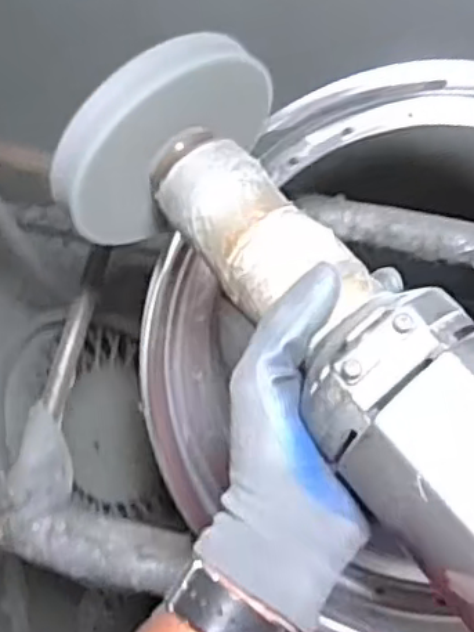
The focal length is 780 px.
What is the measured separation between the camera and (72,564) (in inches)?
25.53

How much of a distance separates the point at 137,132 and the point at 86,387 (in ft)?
2.170

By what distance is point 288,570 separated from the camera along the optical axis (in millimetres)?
383

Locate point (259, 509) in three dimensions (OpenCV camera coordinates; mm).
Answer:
(10, 85, 384)

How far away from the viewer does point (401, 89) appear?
508 mm

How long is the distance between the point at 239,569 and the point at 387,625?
11.53 inches

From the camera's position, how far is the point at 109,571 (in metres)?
0.644

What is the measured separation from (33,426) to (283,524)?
0.349 metres

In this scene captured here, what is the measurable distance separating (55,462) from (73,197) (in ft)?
1.025

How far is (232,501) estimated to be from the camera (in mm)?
395

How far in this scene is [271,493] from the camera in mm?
382

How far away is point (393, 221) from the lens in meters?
0.716

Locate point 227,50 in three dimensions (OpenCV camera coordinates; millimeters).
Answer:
(-6, -155, 436)

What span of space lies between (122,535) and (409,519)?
34.5cm

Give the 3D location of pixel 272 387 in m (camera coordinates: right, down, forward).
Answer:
(0.017, 0.032, 0.385)

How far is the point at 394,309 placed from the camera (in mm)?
350

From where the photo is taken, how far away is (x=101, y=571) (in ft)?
2.115
